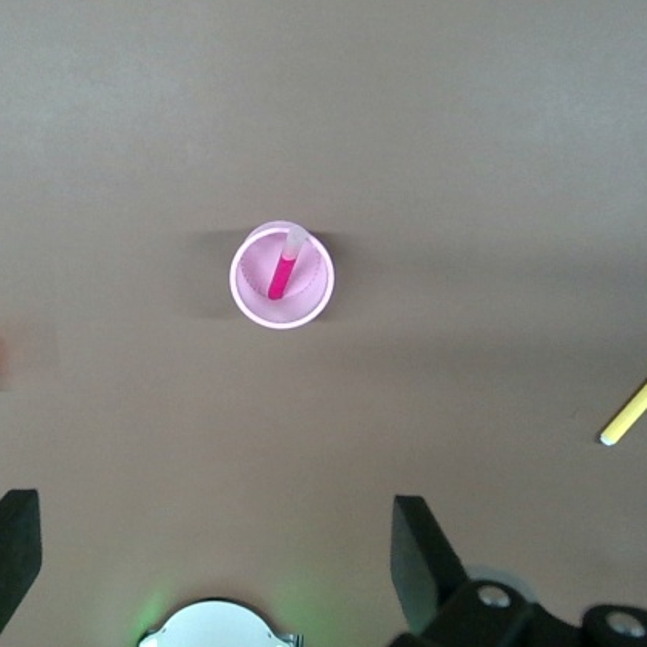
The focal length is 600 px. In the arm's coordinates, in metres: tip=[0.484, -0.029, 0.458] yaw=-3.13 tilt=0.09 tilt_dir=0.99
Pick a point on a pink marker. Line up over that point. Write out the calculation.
Pink marker: at (296, 241)
Spot straight below the gripper: (265, 297)
Offset right in the image ≈ 0.030 m
Offset up in the image ≈ 0.061 m
Image right, in the arm's axes = (cos(yaw), sin(yaw)) = (cos(-3.13), sin(-3.13)) = (-1.000, -0.012)
Image up, in the arm's axes = (-sin(yaw), cos(yaw)) = (0.012, -1.000)
Move = offset right × image right + offset up × image up = 0.030 × (-1.000, -0.012) + 0.061 × (0.012, -1.000) = (-0.029, -0.061) m
New position = tip + move = (0.484, -0.029) + (-0.029, -0.061) = (0.455, -0.090) m
Distance to move = √((-0.029)² + (-0.061)²) = 0.068 m
Lined up before moving (within 0.02 m)? 0.068 ≥ 0.02, so no
